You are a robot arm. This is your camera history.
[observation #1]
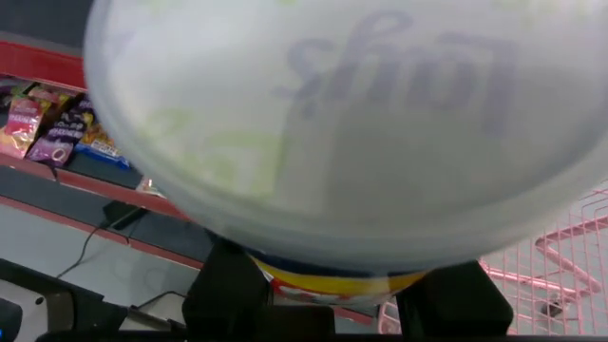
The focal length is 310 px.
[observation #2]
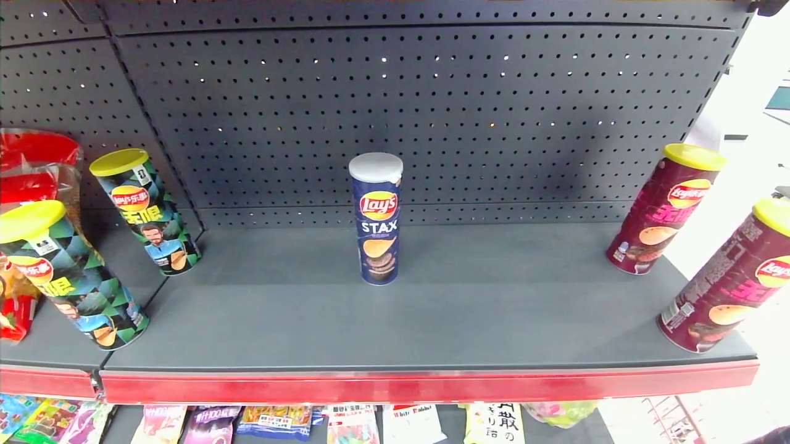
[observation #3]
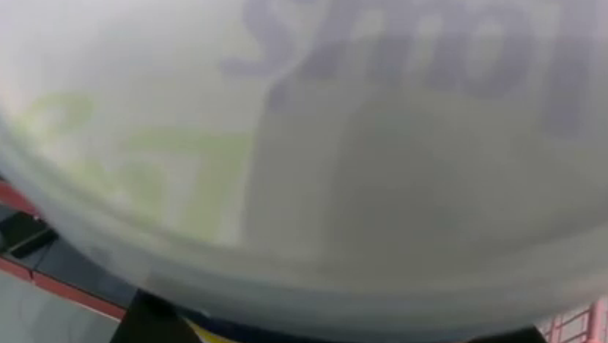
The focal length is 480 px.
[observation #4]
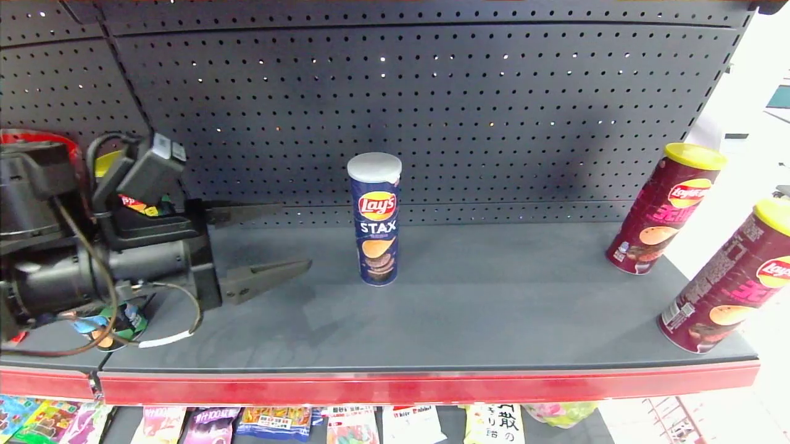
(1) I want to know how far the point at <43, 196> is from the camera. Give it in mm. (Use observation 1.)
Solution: 1162 mm
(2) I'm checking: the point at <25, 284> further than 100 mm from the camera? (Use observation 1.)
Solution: Yes
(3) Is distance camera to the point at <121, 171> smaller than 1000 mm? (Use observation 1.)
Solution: Yes
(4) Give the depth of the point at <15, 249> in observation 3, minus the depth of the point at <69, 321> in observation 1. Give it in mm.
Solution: 738 mm
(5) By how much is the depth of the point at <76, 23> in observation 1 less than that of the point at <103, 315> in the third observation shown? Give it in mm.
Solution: 714 mm
